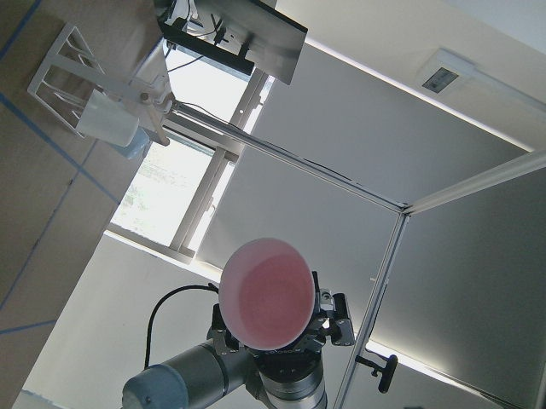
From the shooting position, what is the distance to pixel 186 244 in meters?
2.71

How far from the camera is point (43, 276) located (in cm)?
96.2

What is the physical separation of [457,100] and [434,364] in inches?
71.35

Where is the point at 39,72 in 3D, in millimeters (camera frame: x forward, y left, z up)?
(624, 369, 213)

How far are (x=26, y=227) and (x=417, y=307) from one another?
2.47m

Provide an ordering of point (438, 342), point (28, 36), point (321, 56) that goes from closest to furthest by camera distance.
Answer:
point (28, 36) → point (438, 342) → point (321, 56)

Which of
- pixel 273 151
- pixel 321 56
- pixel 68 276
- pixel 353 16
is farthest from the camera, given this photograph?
pixel 321 56

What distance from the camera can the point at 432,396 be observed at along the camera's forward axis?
2563 millimetres

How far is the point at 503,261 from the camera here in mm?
2795

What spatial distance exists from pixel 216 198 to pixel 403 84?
1.59 m

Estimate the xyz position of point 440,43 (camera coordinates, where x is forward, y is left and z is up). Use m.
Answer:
(2.349, -0.992, 0.968)

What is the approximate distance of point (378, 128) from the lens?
2.86 meters

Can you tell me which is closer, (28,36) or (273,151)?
(28,36)

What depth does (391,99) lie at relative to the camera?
2.90 metres

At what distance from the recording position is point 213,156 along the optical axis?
283.5 cm

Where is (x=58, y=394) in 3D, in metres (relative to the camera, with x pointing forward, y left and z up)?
(2.214, 1.206, -1.058)

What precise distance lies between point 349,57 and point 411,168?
91.1 centimetres

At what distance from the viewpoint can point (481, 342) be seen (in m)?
2.69

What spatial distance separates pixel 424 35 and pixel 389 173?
0.92 meters

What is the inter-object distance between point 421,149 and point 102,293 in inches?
91.77

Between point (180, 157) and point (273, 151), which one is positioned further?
point (180, 157)

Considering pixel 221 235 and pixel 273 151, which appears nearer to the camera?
pixel 273 151

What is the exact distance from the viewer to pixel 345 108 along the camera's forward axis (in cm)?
285.1
